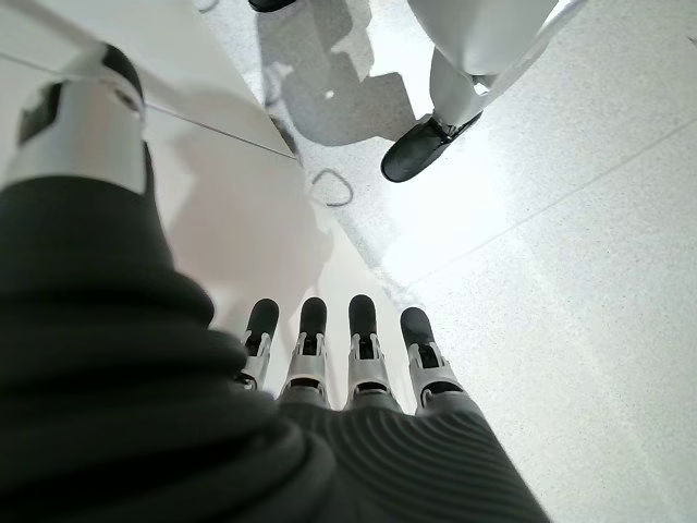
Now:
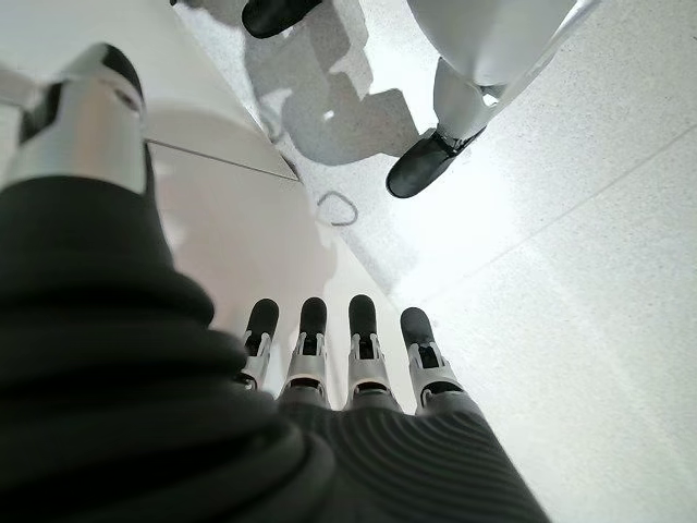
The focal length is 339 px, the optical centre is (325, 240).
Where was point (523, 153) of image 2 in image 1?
[515, 143]
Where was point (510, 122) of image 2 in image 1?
[505, 112]
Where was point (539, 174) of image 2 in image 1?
[529, 166]
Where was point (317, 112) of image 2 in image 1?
[317, 91]
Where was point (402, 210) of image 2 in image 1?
[395, 194]
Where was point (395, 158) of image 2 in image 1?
[391, 142]
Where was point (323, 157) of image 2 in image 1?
[321, 137]
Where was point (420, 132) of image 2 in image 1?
[417, 117]
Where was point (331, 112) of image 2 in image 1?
[331, 92]
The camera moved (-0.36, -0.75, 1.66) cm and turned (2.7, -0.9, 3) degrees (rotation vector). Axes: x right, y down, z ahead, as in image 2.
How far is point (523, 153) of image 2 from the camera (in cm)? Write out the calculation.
In image 1: (515, 143)
Lens distortion: small
With the camera's turn undone = (515, 143) rotated by (-2.7, 0.9, -3) degrees = (515, 149)
Parallax in x = 515 − 523 = -8 px, too small to triangulate
Estimated depth ≈ 55.1 cm
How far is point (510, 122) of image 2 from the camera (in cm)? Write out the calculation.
In image 1: (505, 112)
Lens distortion: small
With the camera's turn undone = (505, 112) rotated by (-2.7, 0.9, -3) degrees = (502, 120)
Parallax in x = 502 − 510 = -8 px, too small to triangulate
Estimated depth ≈ 54.7 cm
